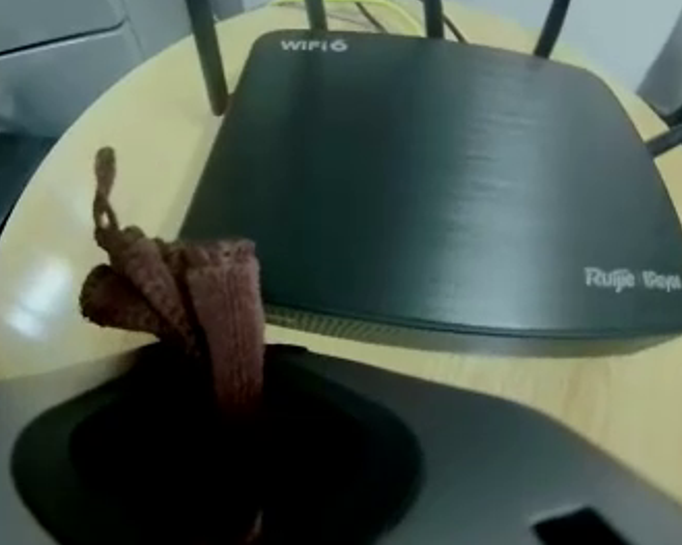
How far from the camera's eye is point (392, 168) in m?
0.125

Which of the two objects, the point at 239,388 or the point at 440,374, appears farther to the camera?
the point at 440,374

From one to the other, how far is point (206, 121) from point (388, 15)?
21.6 centimetres

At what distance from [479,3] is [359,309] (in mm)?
649

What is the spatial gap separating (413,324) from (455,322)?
1.4 centimetres

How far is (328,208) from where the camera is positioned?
115mm

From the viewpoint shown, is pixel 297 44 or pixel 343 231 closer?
pixel 343 231

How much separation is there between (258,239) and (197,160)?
10.1 centimetres

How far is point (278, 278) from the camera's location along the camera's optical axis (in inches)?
4.06

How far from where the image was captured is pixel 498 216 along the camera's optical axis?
0.123 meters

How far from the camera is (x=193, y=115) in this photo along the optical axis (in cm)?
18.1

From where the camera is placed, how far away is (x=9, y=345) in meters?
0.109

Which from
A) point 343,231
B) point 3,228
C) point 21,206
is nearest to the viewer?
point 343,231

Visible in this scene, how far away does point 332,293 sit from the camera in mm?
104

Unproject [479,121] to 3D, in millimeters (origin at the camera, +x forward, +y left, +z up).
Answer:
(142, -70, 66)

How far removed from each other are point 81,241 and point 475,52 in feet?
0.863

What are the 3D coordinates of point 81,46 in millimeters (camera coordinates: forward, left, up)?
(271, 370, 330)

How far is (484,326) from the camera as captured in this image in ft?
0.354

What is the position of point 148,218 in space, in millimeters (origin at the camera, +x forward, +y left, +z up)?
(150, 106, 26)

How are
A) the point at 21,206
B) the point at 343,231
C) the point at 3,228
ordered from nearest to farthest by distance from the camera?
the point at 343,231 → the point at 21,206 → the point at 3,228

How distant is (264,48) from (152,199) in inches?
4.52

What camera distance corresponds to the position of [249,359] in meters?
0.090

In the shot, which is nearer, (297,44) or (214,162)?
(214,162)
